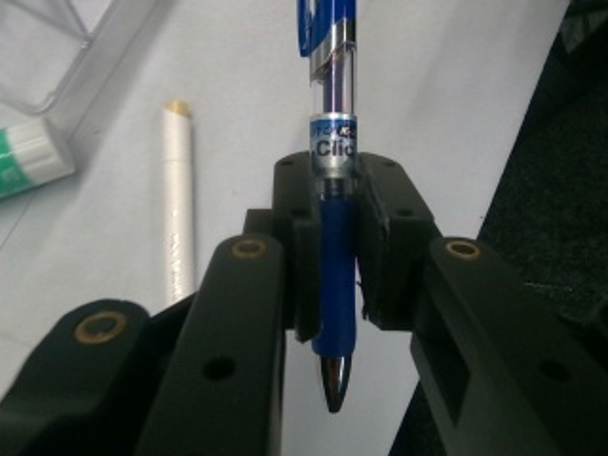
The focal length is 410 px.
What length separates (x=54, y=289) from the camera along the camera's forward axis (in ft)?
0.581

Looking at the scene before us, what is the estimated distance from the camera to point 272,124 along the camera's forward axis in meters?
0.204

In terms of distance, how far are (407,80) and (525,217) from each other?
0.325ft

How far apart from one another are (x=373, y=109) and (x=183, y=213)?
11.0 cm

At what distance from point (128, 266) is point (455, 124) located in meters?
0.182

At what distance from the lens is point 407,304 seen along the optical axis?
0.086m

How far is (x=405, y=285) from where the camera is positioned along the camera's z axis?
8.4 centimetres

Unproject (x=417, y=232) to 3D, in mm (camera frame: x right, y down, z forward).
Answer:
(22, 1, 80)

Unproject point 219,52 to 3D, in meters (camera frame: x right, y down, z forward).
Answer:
(-0.041, -0.086, 0.202)

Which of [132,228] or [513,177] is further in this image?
[513,177]

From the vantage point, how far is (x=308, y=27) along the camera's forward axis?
9.5cm

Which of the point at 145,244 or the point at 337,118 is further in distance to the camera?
the point at 145,244

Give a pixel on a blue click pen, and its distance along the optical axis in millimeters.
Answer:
(335, 190), 98 millimeters

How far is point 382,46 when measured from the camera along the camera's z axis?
0.220 m

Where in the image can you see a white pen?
(179, 200)

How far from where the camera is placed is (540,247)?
8.38 inches

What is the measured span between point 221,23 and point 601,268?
0.219 metres

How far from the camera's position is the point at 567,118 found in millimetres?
258

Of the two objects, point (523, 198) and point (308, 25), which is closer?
point (308, 25)
